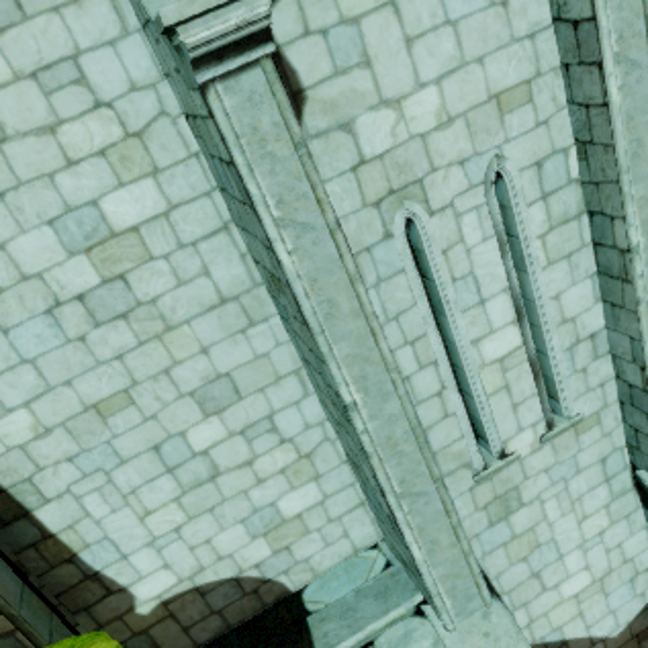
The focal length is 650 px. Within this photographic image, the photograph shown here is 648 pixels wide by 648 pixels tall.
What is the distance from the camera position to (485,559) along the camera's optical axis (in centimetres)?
735

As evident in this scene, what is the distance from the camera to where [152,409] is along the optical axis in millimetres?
6759

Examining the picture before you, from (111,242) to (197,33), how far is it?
2.47 m

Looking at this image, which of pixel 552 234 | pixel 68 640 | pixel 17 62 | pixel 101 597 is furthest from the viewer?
pixel 101 597

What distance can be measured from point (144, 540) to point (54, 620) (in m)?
1.21

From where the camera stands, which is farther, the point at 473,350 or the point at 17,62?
the point at 473,350

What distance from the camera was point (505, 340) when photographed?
664 centimetres

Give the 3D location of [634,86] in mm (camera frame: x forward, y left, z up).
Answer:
(5698, -2649, 1957)

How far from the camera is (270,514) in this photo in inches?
295

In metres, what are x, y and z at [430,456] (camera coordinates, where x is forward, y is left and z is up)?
(6.02, -1.02, -1.28)

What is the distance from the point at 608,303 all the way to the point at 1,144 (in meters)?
5.79

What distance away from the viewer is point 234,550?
747 cm

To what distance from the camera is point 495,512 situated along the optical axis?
7233mm

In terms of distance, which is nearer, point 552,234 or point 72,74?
point 72,74

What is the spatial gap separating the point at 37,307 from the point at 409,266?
132 inches

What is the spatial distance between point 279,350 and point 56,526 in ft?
9.57

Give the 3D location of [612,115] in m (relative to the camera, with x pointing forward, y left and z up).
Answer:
(5.70, -2.47, 1.72)

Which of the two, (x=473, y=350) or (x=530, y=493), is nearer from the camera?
(x=473, y=350)

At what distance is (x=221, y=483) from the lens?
7.19 m

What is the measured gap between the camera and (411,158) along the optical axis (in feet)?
19.2

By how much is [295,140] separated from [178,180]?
1.76m

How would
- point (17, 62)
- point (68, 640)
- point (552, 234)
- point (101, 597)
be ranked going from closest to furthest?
point (68, 640), point (17, 62), point (552, 234), point (101, 597)

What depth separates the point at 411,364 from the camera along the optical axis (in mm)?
6379
